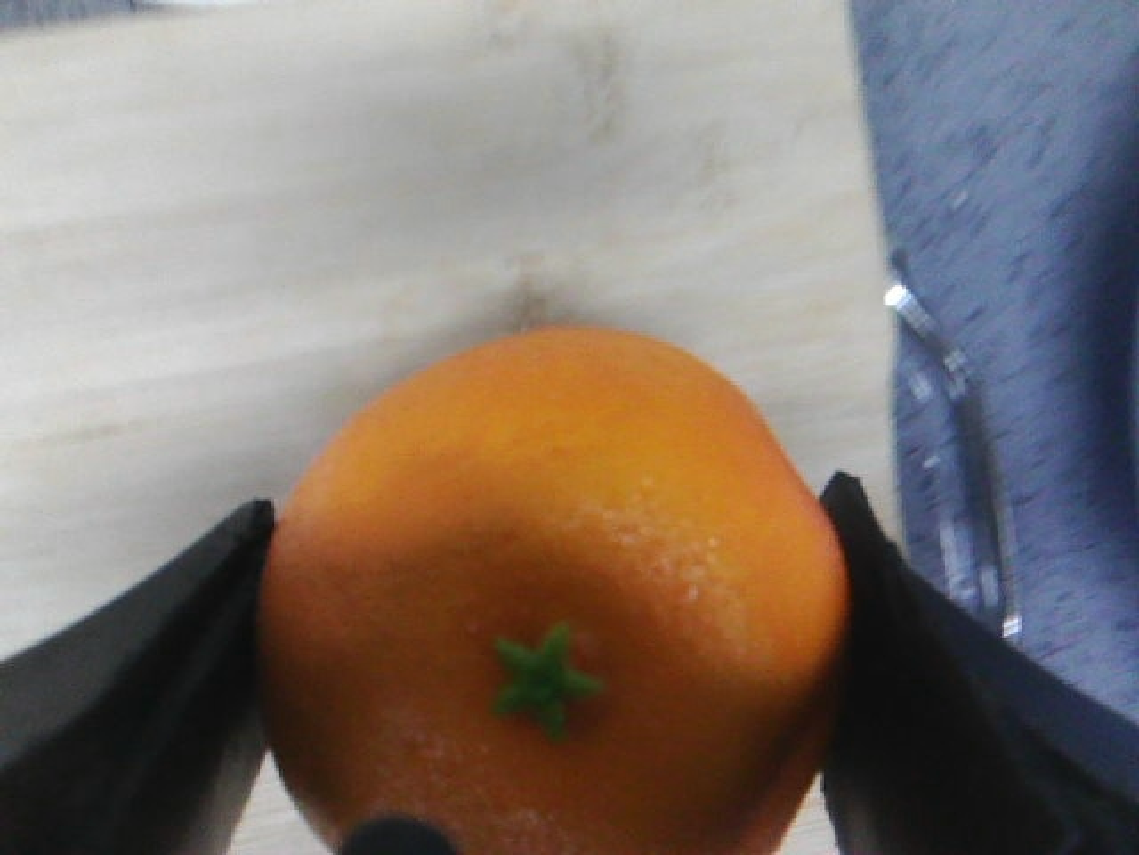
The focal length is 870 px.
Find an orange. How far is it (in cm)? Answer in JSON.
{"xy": [572, 488], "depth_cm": 8.7}
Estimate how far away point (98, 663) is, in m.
0.07
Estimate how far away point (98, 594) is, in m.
0.16
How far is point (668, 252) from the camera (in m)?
0.17
